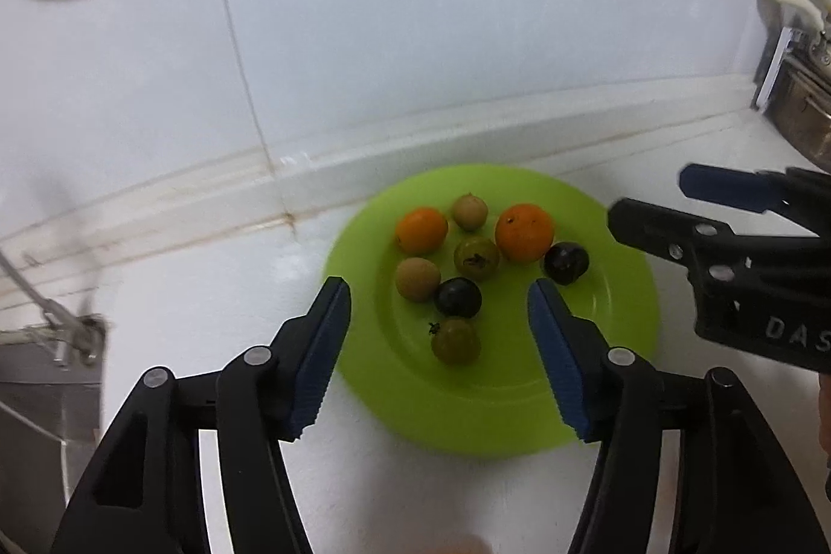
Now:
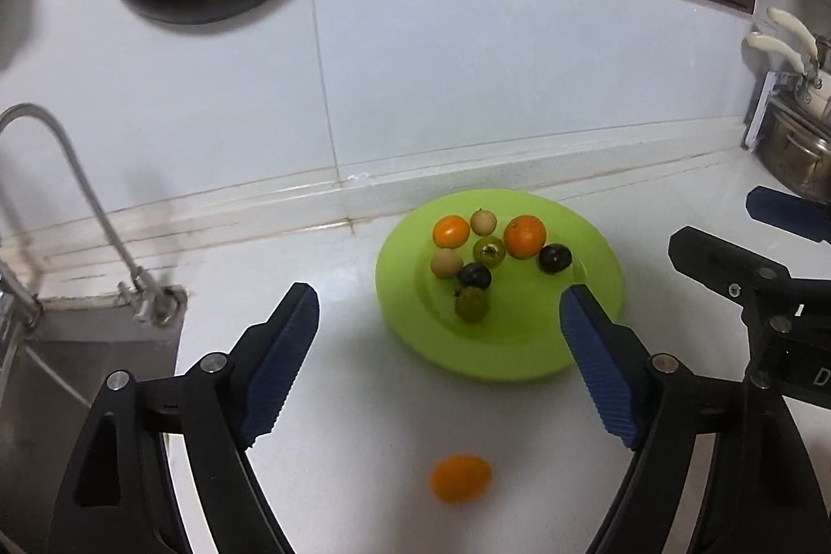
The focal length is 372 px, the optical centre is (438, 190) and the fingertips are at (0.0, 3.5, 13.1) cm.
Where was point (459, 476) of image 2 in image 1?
out of view
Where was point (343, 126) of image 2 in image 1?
[267, 92]
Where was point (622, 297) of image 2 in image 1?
[657, 315]
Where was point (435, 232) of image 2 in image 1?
[401, 231]
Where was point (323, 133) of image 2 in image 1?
[241, 102]
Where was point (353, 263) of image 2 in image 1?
[298, 275]
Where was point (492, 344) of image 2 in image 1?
[487, 397]
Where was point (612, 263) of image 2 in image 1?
[640, 266]
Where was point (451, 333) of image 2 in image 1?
[431, 385]
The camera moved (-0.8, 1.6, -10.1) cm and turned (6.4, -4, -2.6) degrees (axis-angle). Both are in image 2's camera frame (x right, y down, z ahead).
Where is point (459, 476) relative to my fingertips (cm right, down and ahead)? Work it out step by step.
In image 1: out of view, so can't triangulate
Depth by eye ≈ 16.8 cm
Right of the camera ≈ 1.2 cm
Down from the camera ≈ 16.6 cm
From the fingertips = (right, down, depth) - fingertips = (1.2, 16.6, 16.8) - (0.0, 3.5, 13.1) = (1.2, 13.1, 3.7) cm
If I closed now, would that point be between the fingertips? no
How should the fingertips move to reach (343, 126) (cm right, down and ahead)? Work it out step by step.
In image 1: (267, 92)
Lens distortion: too large to triangulate
Depth by eye ≈ 34.7 cm
Right of the camera ≈ -9.2 cm
Down from the camera ≈ -6.1 cm
From the fingertips = (right, down, depth) - fingertips = (-9.2, -6.1, 34.7) - (0.0, 3.5, 13.1) = (-9.2, -9.6, 21.6) cm
If I closed now, would that point be between the fingertips? no
